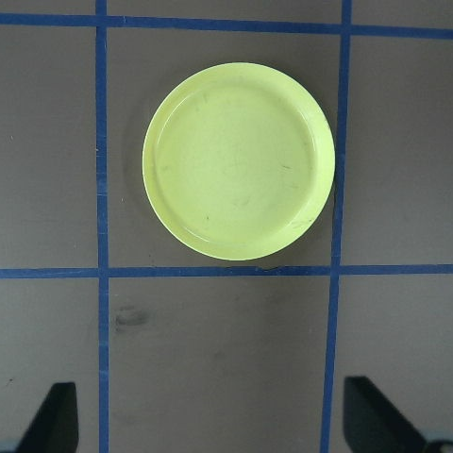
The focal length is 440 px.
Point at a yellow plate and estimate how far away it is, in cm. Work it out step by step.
Pixel: (238, 151)
Edge pixels: (238, 63), (238, 260)
Size in the image = 260 - 63 = 197 px
True size ≈ 18.8 cm
Distance from the camera = focal length × true size / size in the image = 440 × 18.8 / 197 = 42.0 cm
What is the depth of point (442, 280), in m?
0.468
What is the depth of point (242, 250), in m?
0.435
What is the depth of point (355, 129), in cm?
44.0
